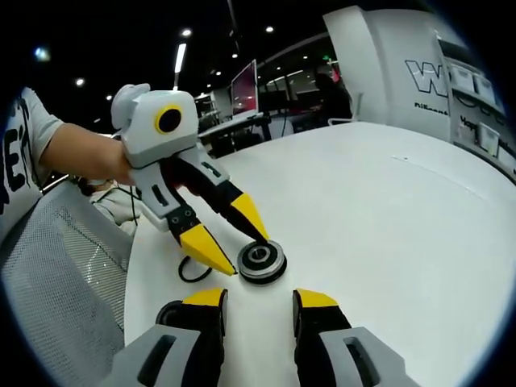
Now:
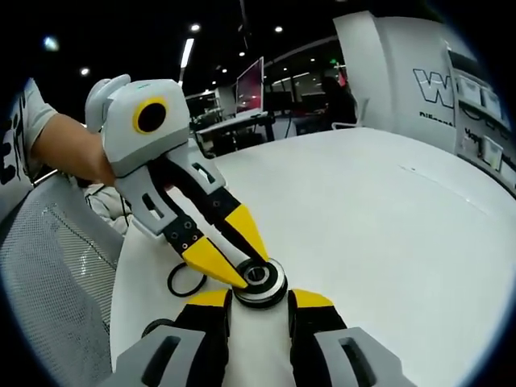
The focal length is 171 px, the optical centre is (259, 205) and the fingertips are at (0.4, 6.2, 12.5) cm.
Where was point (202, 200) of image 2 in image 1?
[211, 190]
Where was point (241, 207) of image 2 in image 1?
[244, 195]
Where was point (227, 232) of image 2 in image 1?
[231, 219]
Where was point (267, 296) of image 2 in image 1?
[268, 271]
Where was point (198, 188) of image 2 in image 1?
[207, 181]
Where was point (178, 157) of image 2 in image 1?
[189, 157]
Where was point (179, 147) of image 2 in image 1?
[191, 149]
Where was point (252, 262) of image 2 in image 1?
[254, 244]
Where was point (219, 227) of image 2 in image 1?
[225, 214]
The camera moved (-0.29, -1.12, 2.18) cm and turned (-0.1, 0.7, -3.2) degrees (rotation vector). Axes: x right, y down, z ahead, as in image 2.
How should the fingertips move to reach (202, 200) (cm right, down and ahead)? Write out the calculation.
In image 1: (211, 190)
Lens distortion: too large to triangulate
Depth by eye ≈ 13.1 cm
Right of the camera = (x − centre x) × depth ÷ focal length = (202 − 259) × 13.1 ÷ 171 = -4.4 cm
Down from the camera = (y − centre y) × depth ÷ focal length = (200 − 205) × 13.1 ÷ 171 = -0.4 cm
From the fingertips = (right, down, depth) − fingertips = (-4.4, -0.4, 13.1) − (0.4, 6.2, 12.5) = (-4.8, -6.6, 0.6) cm
Between the fingers? no
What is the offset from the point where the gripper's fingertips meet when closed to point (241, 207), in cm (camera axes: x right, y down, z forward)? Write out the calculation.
In image 1: (244, 195)
Lens distortion: too large to triangulate
Depth by eye ≈ 13.1 cm
Right of the camera = (x − centre x) × depth ÷ focal length = (241 − 259) × 13.1 ÷ 171 = -1.4 cm
Down from the camera = (y − centre y) × depth ÷ focal length = (207 − 205) × 13.1 ÷ 171 = 0.2 cm
From the fingertips = (right, down, depth) − fingertips = (-1.4, 0.2, 13.1) − (0.4, 6.2, 12.5) = (-1.8, -6.0, 0.6) cm
Between the fingers? no
